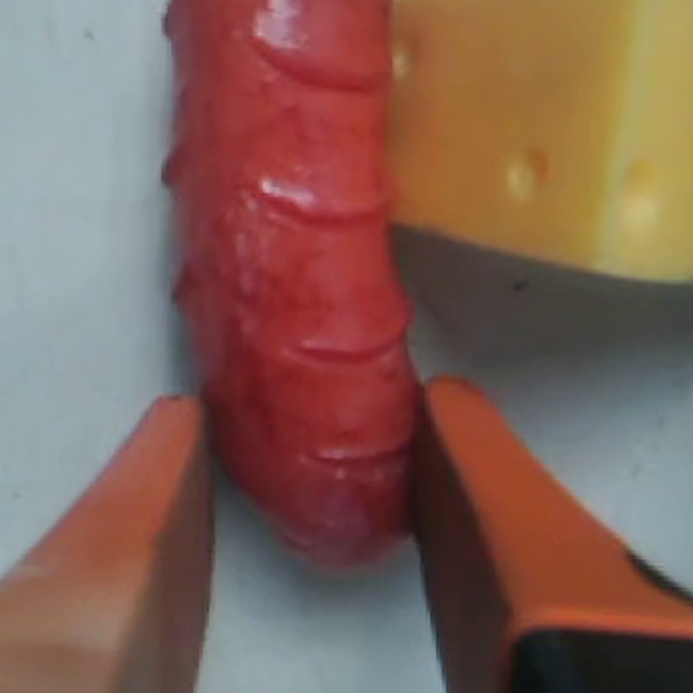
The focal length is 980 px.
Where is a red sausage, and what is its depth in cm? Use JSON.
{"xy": [279, 14], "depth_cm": 10.7}
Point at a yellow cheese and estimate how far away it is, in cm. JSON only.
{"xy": [616, 106], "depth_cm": 9.7}
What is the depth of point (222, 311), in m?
0.110
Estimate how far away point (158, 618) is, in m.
0.083
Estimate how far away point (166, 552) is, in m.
0.088
